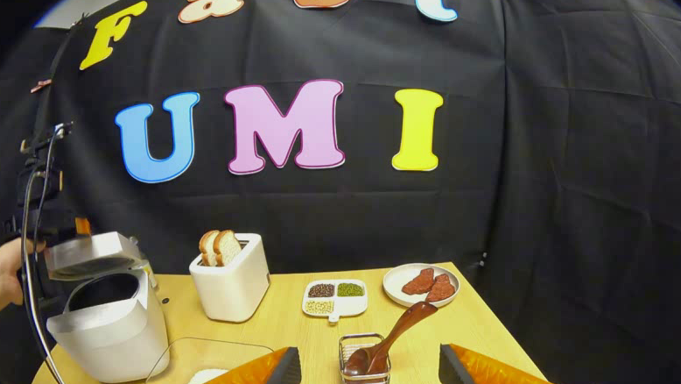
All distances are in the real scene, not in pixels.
what is distance between point (523, 333) and point (555, 251)
Answer:
377 millimeters
Need depth of point (552, 141) from the camera.
Answer:
714 millimeters
Could you work out the distance between point (368, 183) and point (319, 260)?
Answer:
331 millimeters
How far off is point (486, 103) from whoever took this picture?
Answer:
887 millimeters
Is point (412, 372) or is point (523, 333) the farther one from the camera?
Answer:
Point (523, 333)
Range to point (319, 260)?
Answer:
914 millimeters
Say the depth of point (368, 183).
Answer:
888 millimeters
I need to know: is point (555, 251) over 340 millimeters from the camera?
Answer:
Yes
